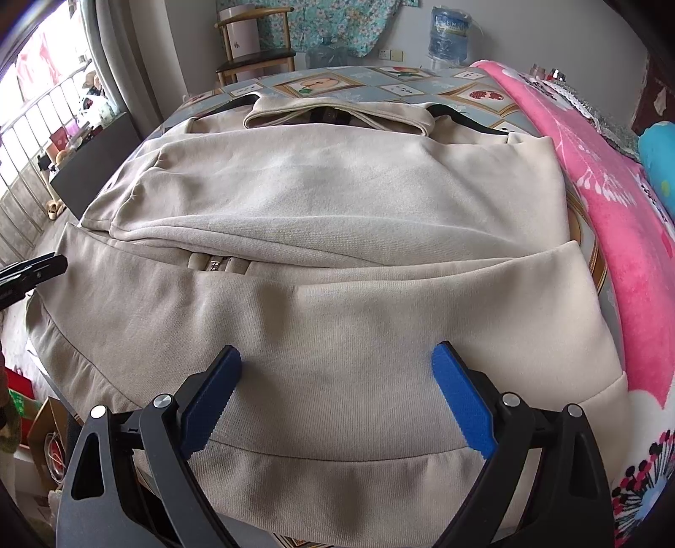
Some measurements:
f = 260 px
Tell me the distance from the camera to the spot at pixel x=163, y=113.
Somewhere near 46.8 inches.

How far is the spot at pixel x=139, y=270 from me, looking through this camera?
5.5 inches.

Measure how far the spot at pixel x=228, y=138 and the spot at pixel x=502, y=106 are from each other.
I get 15.0 inches.

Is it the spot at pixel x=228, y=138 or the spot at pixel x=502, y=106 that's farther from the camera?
Farther: the spot at pixel x=502, y=106

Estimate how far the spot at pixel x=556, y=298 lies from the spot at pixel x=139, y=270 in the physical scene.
Somewhere around 10.0 inches.

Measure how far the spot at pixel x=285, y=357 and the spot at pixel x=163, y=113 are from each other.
Just about 76.5 inches.

